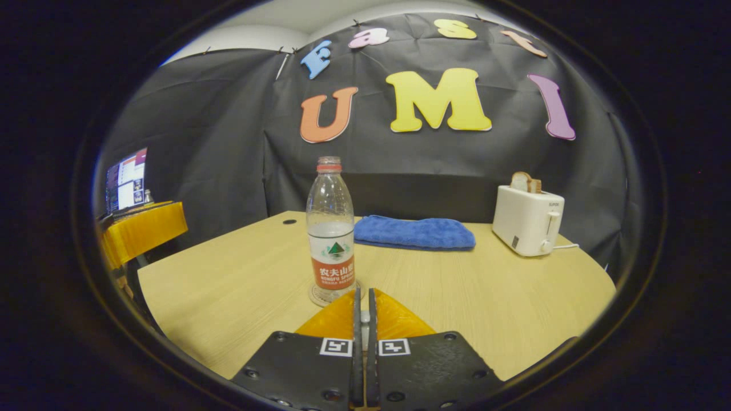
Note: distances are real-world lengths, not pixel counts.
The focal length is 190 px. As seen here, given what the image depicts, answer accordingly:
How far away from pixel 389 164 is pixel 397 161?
3.6 centimetres

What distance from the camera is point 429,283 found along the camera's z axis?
0.985ft

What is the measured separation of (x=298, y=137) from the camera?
88.2 cm

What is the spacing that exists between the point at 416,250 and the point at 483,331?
293 mm

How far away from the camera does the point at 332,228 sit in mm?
218

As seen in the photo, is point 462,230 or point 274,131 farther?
point 274,131

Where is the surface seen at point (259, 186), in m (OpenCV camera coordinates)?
(-0.655, -0.267, 1.044)

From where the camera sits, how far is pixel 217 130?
0.722 metres

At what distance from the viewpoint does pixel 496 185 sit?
0.527m

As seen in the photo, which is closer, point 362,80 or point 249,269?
point 249,269

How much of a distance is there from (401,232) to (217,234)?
1001 mm

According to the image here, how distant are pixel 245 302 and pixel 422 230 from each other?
0.470 m

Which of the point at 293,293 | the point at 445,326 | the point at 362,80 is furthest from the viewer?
the point at 362,80

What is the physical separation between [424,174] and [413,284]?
0.490 metres

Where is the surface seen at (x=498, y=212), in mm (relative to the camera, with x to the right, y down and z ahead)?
(416, -40, 469)

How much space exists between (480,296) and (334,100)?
1.004 m

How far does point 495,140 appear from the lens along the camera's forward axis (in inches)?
18.31

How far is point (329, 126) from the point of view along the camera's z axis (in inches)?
30.61

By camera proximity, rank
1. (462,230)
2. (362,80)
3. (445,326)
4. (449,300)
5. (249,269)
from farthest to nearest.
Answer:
(362,80) → (462,230) → (249,269) → (449,300) → (445,326)

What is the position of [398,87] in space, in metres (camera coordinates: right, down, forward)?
(0.146, -0.633, 0.570)

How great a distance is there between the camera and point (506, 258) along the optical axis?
342 millimetres

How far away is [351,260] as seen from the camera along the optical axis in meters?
0.245

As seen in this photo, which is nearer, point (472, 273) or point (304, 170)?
point (472, 273)
